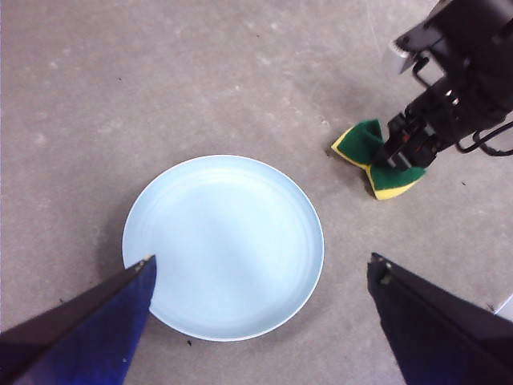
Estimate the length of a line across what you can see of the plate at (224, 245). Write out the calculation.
Physical span ≈ 20.4 cm
Edge pixels: (178, 164), (272, 330)
Apparent span = √((272 - 178)² + (330 - 164)²) = 191 px
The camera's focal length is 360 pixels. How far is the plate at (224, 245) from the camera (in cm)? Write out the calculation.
Distance from the camera = focal length × physical span / apparent span = 360 × 20.4 / 191 = 38.5 cm
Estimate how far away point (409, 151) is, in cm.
39.0
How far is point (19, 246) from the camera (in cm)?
36.1
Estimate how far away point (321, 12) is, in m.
0.660
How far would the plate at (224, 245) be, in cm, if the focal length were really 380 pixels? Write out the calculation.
Distance from the camera = focal length × physical span / apparent span = 380 × 20.4 / 191 = 40.6 cm
